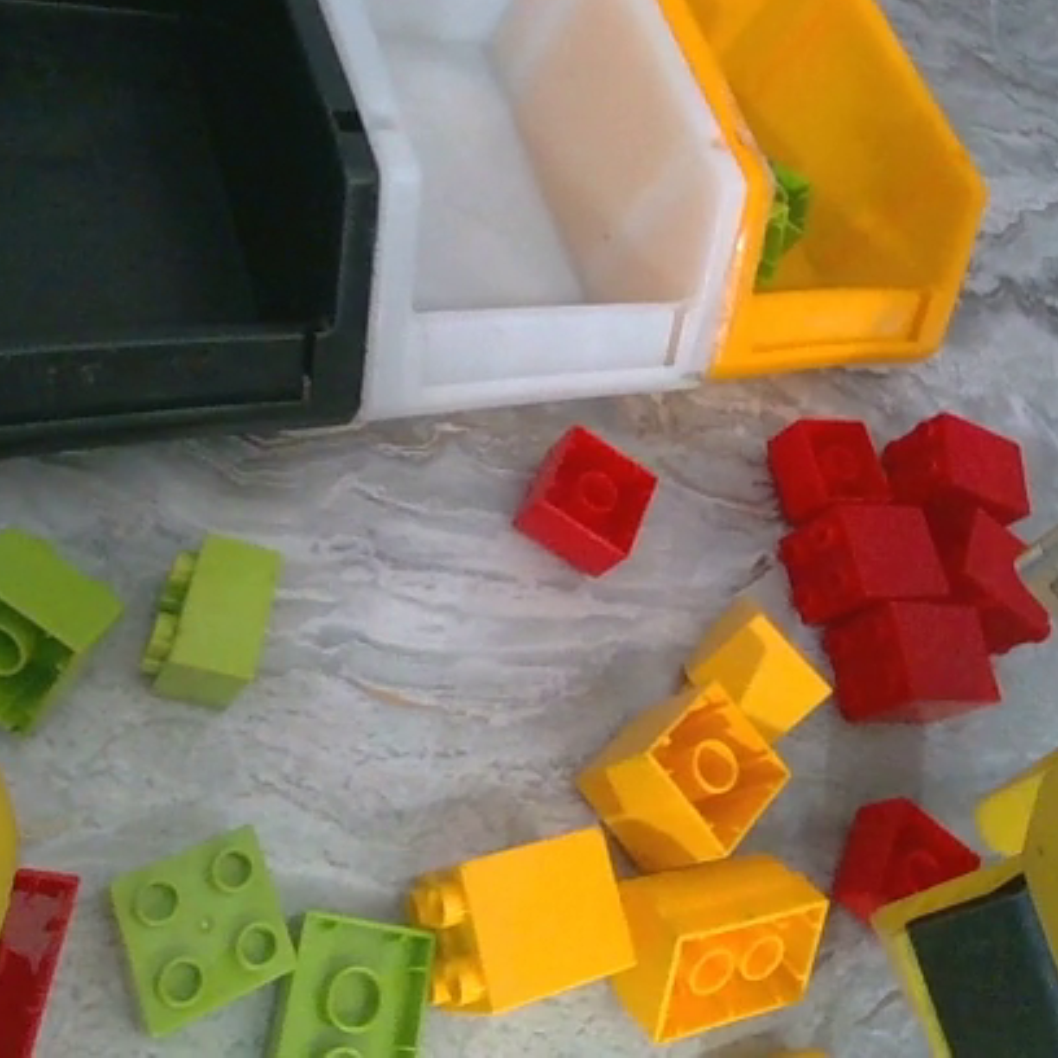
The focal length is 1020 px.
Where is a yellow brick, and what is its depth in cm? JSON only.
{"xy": [525, 921], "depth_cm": 22.7}
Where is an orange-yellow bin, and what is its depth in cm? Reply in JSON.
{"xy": [779, 22], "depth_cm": 43.4}
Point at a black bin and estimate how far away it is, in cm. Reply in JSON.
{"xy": [81, 169], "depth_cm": 30.2}
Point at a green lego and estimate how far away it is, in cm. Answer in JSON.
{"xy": [11, 628], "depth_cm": 21.3}
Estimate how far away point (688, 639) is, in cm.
32.1
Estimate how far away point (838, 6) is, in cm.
40.7
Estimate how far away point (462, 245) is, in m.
0.35
